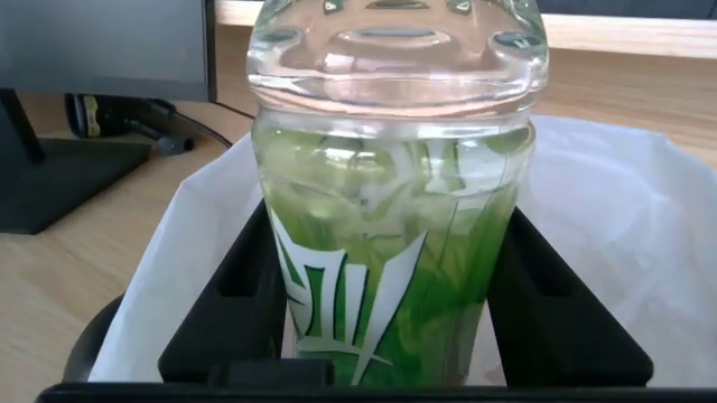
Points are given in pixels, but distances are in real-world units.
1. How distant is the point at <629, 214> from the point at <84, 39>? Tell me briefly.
Straight-line distance, the point at <84, 39> to the point at <629, 214>: 410mm.
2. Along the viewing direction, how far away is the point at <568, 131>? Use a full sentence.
In camera coordinates, the point at <568, 131> has a depth of 168mm.
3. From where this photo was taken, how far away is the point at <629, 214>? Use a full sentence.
From the viewpoint of this photo, the point at <629, 214> is 162mm away.
